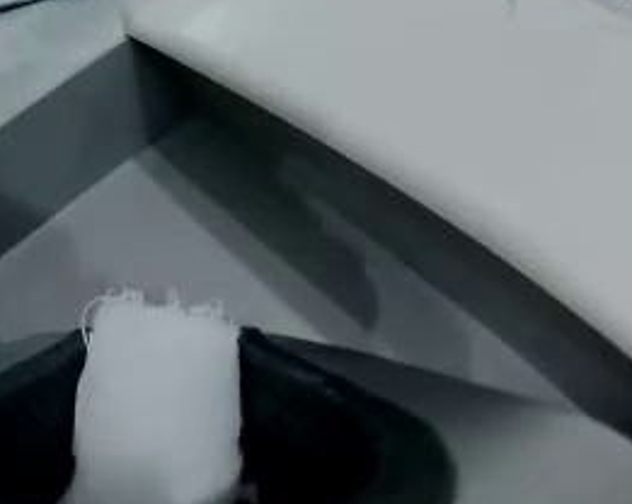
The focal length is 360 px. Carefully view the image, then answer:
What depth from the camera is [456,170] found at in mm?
77

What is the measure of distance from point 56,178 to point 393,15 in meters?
0.135

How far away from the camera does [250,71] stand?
0.086 metres

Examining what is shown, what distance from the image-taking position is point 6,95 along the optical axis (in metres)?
0.168

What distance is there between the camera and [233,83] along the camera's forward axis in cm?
8.9

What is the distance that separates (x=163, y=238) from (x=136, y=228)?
0.012 metres

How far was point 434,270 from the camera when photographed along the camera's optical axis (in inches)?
5.03

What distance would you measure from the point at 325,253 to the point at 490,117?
6.9cm

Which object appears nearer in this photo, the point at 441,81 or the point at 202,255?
the point at 441,81

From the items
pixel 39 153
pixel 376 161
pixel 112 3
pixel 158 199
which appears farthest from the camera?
pixel 112 3

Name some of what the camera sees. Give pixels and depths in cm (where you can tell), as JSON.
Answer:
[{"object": "lid", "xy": [536, 132]}, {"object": "grey box floor", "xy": [122, 195], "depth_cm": 13.7}]

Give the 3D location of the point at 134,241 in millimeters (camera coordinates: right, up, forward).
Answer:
(-68, 2, 129)

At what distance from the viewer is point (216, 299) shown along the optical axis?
0.123 meters

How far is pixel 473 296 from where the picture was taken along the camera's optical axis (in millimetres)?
123

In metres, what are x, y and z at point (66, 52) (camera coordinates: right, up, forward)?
(-0.174, 0.142, 0.195)

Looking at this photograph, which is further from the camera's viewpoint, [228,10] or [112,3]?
[112,3]

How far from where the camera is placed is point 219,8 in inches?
3.81

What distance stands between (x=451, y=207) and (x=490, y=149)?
0.017 m
